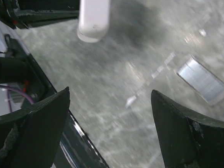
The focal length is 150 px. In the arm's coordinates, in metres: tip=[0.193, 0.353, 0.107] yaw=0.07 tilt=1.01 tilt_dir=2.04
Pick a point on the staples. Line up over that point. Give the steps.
Staples: at (203, 80)
Where the gripper would land: (145, 88)
Gap right in the image: about 0.077 m
Gap up in the image: about 0.013 m
Image right, in the arm's axes = (cos(yaw), sin(yaw)) = (cos(0.07), sin(0.07)) = (0.998, 0.070)
Image up, in the arm's axes = (-sin(yaw), cos(yaw)) = (-0.070, 0.998)
Move = gap right * image right + gap up * image up = 0.077 * (0.998, 0.070) + 0.013 * (-0.070, 0.998) = (0.076, 0.018) m
Goal = tip + move = (0.193, 0.353) + (0.076, 0.018) = (0.269, 0.371) m
Length of the move = sqrt(0.076^2 + 0.018^2) = 0.078 m
Lined up before the move (within 0.02 m)? 0.078 >= 0.02, so no
